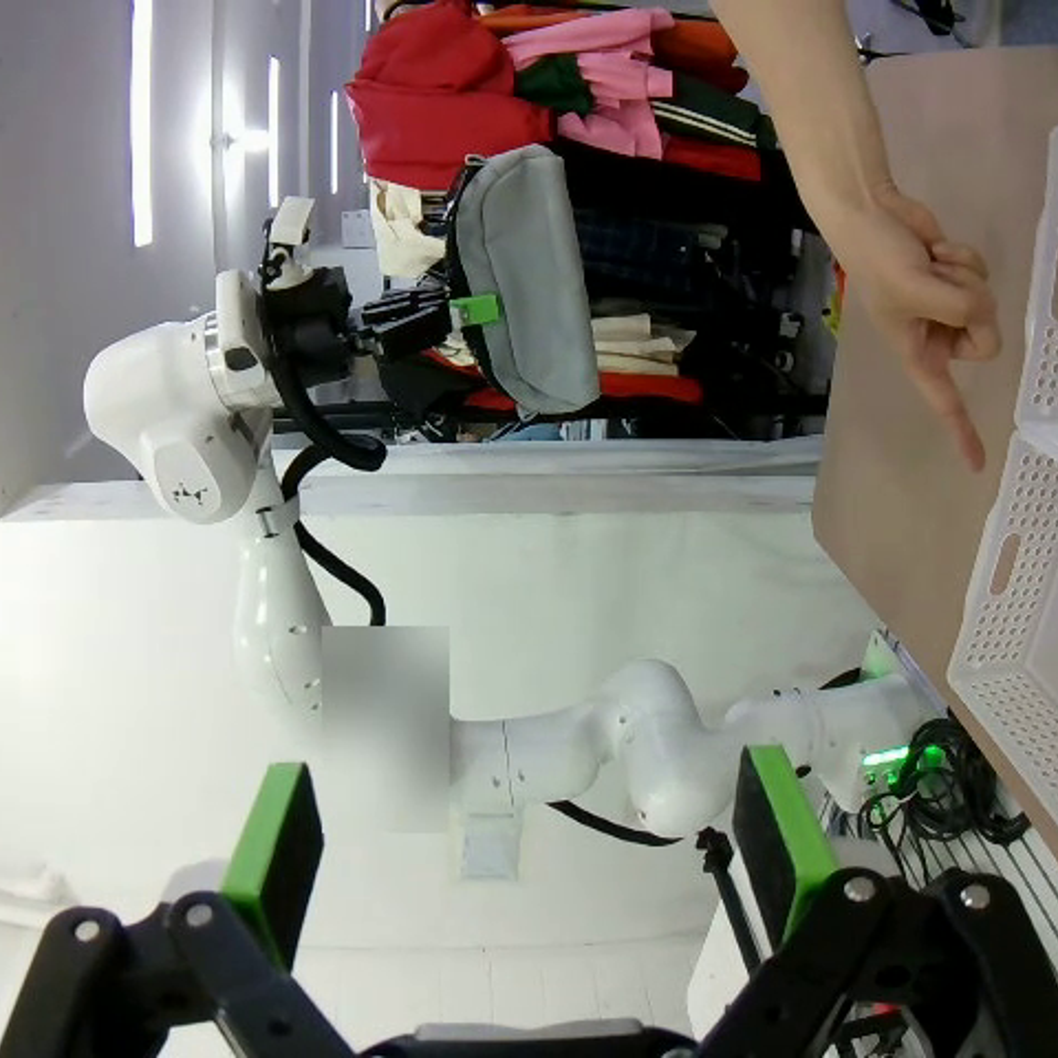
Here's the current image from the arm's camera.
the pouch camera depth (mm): 590
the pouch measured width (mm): 87
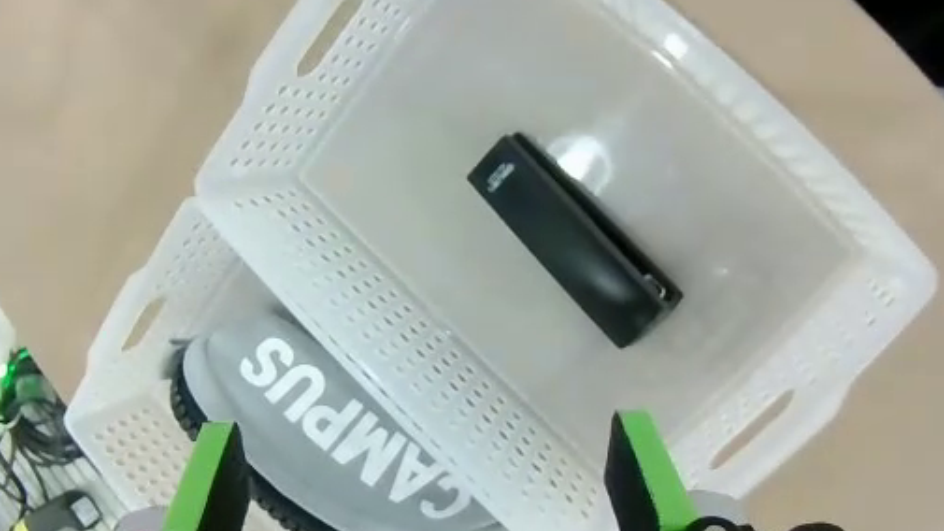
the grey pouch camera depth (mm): 360
